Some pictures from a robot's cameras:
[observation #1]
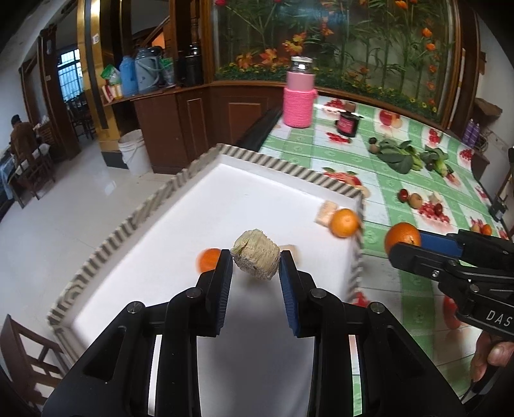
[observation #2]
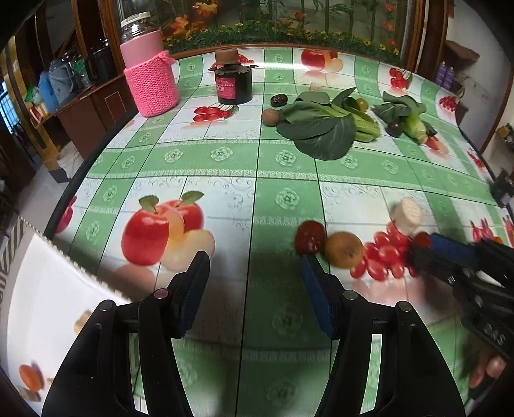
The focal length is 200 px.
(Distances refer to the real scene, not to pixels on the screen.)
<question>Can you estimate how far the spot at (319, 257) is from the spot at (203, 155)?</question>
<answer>155 millimeters</answer>
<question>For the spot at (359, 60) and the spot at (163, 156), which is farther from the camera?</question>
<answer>the spot at (359, 60)</answer>
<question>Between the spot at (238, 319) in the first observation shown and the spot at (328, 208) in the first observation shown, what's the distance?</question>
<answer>159 millimeters</answer>
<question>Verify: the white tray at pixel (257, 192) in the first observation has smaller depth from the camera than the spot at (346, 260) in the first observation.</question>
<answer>no</answer>
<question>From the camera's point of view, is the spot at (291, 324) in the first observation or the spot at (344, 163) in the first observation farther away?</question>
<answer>the spot at (344, 163) in the first observation</answer>
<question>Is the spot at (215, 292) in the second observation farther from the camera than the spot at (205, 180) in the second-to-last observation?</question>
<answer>no</answer>
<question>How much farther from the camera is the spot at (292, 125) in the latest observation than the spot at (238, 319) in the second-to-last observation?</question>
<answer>62 millimeters</answer>
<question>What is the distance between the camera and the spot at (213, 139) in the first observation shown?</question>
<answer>1491 millimeters</answer>
